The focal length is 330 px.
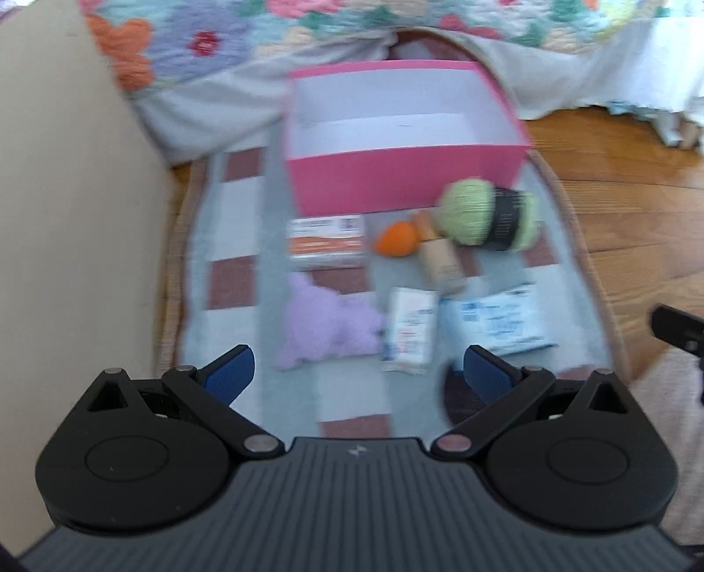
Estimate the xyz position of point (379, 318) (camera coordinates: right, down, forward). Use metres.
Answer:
(0.025, 0.048, 0.336)

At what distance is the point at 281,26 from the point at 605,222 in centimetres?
60.9

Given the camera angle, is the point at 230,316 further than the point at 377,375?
Yes

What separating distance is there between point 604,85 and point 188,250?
0.860 m

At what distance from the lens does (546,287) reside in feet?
1.199

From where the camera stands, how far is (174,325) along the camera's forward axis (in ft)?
1.194

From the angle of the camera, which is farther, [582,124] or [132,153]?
[582,124]

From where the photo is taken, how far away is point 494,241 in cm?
35.3

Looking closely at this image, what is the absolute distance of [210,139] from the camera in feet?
1.553

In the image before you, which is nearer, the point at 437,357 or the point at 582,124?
the point at 437,357

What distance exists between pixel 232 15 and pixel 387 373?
0.540m

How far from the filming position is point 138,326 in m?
0.321

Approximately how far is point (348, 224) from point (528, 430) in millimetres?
333

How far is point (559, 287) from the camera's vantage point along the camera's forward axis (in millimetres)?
365

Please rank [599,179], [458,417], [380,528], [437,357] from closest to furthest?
[380,528] → [458,417] → [437,357] → [599,179]

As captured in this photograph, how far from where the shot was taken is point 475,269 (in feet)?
1.247

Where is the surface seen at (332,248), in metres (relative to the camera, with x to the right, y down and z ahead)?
(-0.025, -0.026, 0.365)

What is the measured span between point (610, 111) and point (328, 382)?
0.831m

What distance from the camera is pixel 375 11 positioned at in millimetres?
388

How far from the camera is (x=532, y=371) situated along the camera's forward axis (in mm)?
89

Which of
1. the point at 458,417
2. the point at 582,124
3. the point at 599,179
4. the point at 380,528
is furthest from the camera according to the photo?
the point at 582,124

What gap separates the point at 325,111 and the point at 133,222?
1.101 ft

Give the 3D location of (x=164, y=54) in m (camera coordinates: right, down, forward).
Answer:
(-0.275, -0.314, 0.337)
